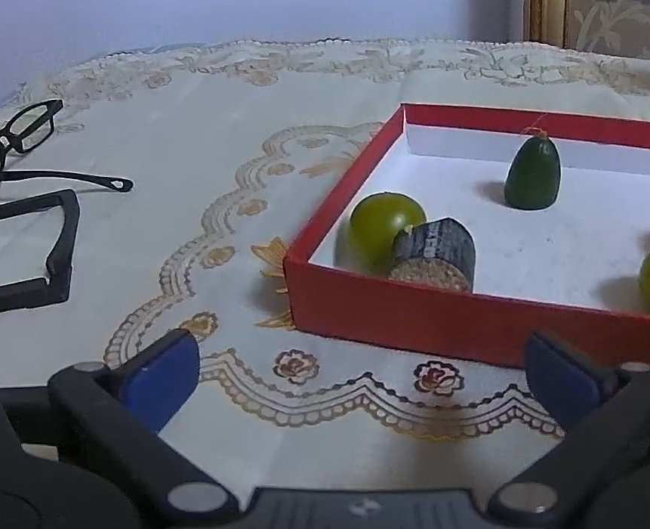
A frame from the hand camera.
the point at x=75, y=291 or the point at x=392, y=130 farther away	point at x=392, y=130
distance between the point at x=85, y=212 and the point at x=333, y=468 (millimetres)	237
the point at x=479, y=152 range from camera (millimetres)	341
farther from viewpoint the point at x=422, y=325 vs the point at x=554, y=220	point at x=554, y=220
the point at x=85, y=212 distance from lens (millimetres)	328
